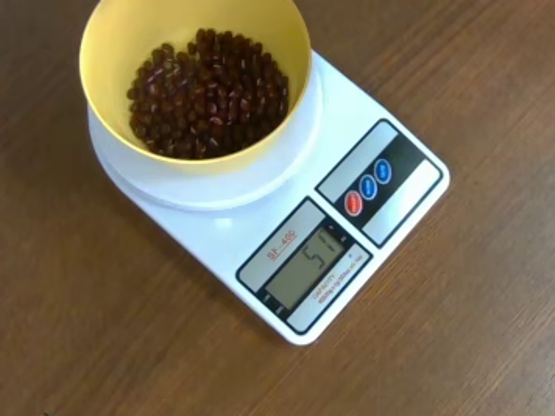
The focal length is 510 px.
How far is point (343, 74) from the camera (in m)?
0.357
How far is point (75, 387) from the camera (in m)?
0.306
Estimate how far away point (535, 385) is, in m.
0.320
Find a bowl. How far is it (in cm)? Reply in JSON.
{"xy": [131, 24], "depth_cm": 28.2}
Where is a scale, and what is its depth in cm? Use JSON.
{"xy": [309, 217], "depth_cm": 31.2}
